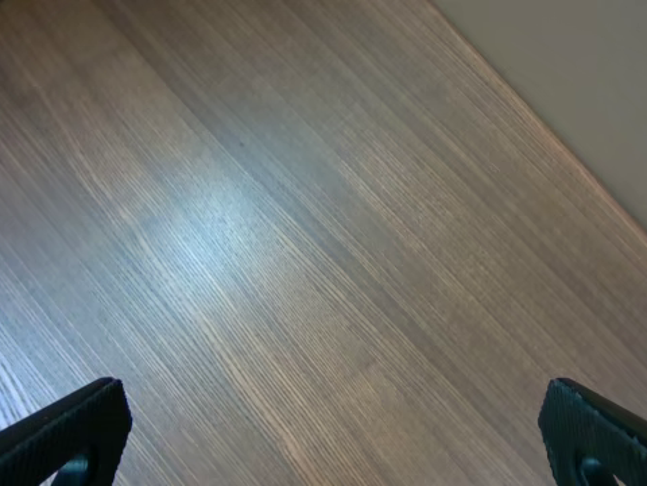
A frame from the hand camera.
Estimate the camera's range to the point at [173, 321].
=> 35.6 cm
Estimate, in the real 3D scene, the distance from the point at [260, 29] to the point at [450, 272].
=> 30.2 cm
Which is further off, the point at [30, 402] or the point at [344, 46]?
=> The point at [344, 46]
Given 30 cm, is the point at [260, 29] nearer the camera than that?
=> No
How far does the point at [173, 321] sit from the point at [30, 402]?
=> 11.6 cm
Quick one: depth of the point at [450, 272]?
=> 38.5 cm
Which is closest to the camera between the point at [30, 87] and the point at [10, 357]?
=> The point at [10, 357]
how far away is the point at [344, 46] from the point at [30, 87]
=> 29.5 cm
